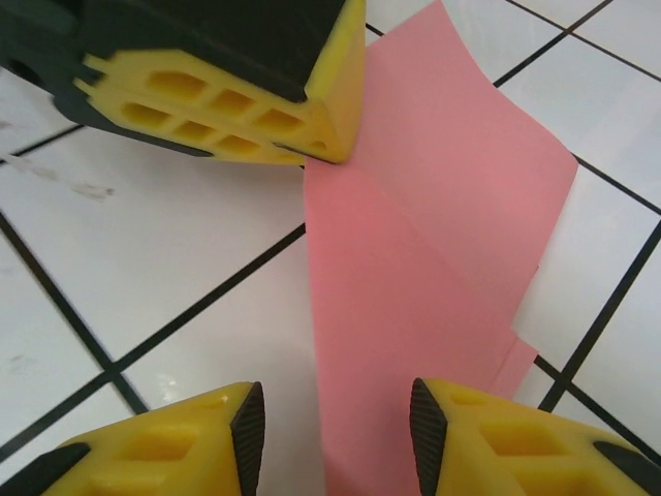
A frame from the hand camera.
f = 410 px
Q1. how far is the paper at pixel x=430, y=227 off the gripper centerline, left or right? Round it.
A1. 4 cm to the right

